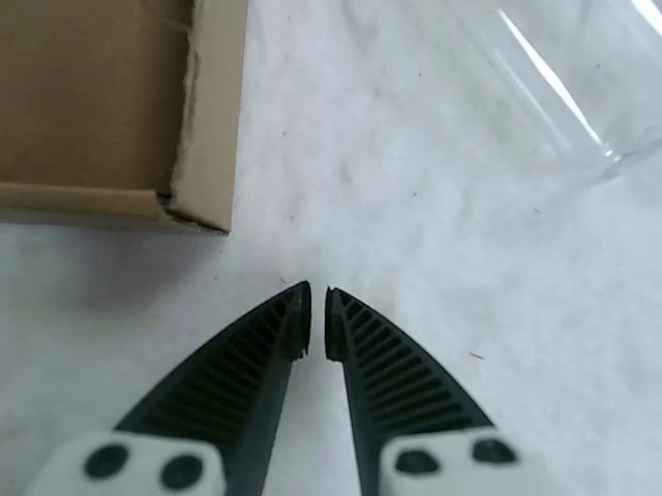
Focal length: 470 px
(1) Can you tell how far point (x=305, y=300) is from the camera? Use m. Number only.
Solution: 0.135
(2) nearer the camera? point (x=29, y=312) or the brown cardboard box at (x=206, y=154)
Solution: brown cardboard box at (x=206, y=154)
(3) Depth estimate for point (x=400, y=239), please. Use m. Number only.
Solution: 0.155
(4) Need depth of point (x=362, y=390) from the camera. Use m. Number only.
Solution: 0.096
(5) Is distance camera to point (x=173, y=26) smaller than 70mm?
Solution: no
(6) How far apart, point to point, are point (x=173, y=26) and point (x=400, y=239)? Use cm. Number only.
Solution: 10.8
